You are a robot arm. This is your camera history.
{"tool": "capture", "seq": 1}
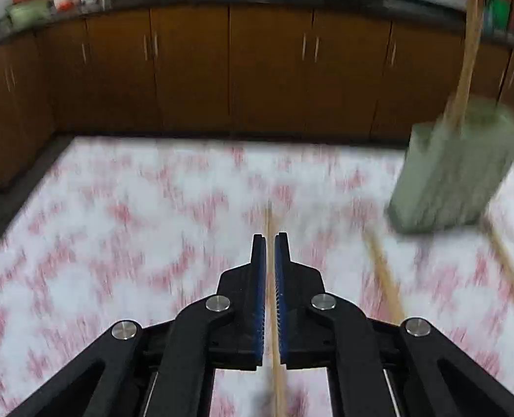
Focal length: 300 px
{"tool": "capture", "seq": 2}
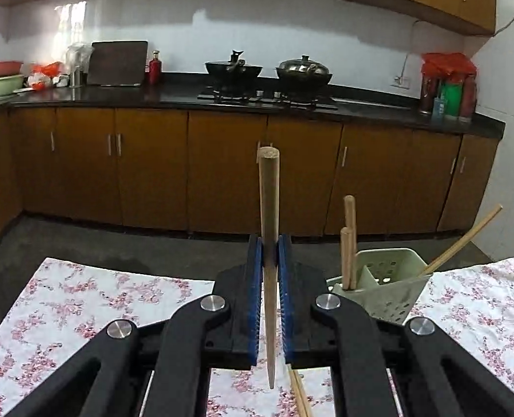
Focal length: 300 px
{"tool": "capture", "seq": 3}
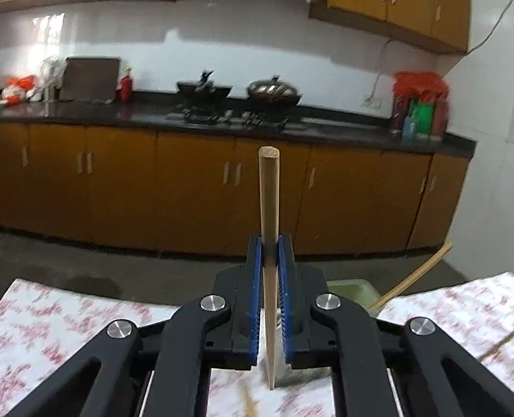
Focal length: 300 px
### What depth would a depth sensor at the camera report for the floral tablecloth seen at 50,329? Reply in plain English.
The z-distance from the camera to the floral tablecloth seen at 50,329 is 37.6 cm.

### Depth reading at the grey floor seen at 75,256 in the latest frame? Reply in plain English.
The grey floor seen at 75,256 in the latest frame sits 148.9 cm from the camera.

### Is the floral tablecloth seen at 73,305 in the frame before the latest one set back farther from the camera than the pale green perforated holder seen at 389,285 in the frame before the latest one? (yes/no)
Yes.

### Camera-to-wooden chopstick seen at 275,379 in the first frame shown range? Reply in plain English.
In camera coordinates, the wooden chopstick seen at 275,379 in the first frame shown has a depth of 20.8 cm.

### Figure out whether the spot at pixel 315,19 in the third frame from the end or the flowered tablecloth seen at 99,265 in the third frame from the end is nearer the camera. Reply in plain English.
In the comparison between the flowered tablecloth seen at 99,265 in the third frame from the end and the spot at pixel 315,19 in the third frame from the end, the closer to the camera is the flowered tablecloth seen at 99,265 in the third frame from the end.

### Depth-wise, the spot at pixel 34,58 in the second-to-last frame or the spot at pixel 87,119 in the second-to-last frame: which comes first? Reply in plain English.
From the camera's viewpoint, the closer of the spot at pixel 34,58 in the second-to-last frame and the spot at pixel 87,119 in the second-to-last frame is the spot at pixel 87,119 in the second-to-last frame.

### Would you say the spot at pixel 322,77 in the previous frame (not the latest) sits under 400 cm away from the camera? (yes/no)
Yes.

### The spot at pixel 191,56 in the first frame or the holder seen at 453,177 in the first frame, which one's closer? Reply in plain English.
Comparing the holder seen at 453,177 in the first frame with the spot at pixel 191,56 in the first frame, the nearer to the camera is the holder seen at 453,177 in the first frame.

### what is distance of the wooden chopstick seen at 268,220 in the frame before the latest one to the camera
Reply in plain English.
The wooden chopstick seen at 268,220 in the frame before the latest one lies at roughly 11.1 cm from the camera.

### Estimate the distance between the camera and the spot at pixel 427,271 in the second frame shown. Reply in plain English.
Seen from the camera, the spot at pixel 427,271 in the second frame shown lies at a depth of 32.2 cm.

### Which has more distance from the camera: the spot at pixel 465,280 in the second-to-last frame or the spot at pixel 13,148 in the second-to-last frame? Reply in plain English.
Seen from the camera, of the spot at pixel 13,148 in the second-to-last frame and the spot at pixel 465,280 in the second-to-last frame the further one is the spot at pixel 13,148 in the second-to-last frame.

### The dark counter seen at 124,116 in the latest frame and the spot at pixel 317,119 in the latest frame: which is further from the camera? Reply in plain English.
Of the dark counter seen at 124,116 in the latest frame and the spot at pixel 317,119 in the latest frame, the camera is farther from the spot at pixel 317,119 in the latest frame.

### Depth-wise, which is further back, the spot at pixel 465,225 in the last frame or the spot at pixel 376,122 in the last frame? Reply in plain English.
Seen from the camera, of the spot at pixel 465,225 in the last frame and the spot at pixel 376,122 in the last frame the further one is the spot at pixel 376,122 in the last frame.

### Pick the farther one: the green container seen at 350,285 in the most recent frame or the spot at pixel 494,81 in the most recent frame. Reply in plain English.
Looking at the green container seen at 350,285 in the most recent frame and the spot at pixel 494,81 in the most recent frame, the one further back is the spot at pixel 494,81 in the most recent frame.

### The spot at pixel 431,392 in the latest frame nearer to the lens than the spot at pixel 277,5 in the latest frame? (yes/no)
Yes.

